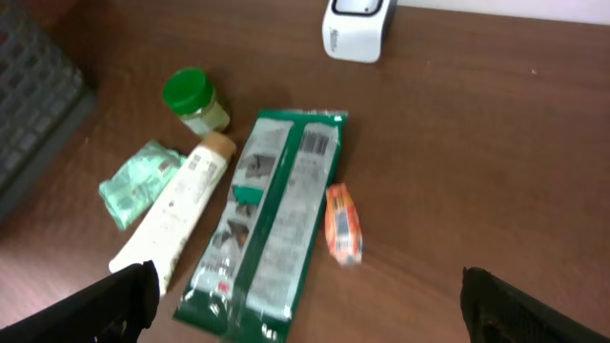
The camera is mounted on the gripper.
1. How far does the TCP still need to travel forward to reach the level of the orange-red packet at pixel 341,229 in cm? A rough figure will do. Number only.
19
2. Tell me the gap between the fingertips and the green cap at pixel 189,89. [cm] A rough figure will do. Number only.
38
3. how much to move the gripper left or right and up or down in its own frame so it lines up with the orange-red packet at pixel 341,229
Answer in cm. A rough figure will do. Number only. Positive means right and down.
[4, 11]
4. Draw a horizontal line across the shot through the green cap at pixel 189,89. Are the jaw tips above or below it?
below
